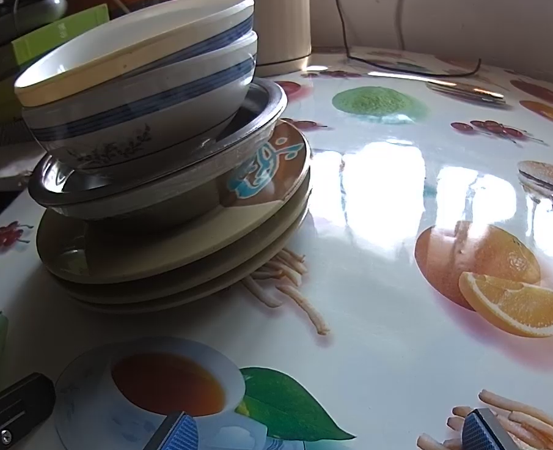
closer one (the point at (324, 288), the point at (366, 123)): The point at (324, 288)
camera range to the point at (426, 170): 9.0 inches
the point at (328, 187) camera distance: 8.6 inches
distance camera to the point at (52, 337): 6.1 inches
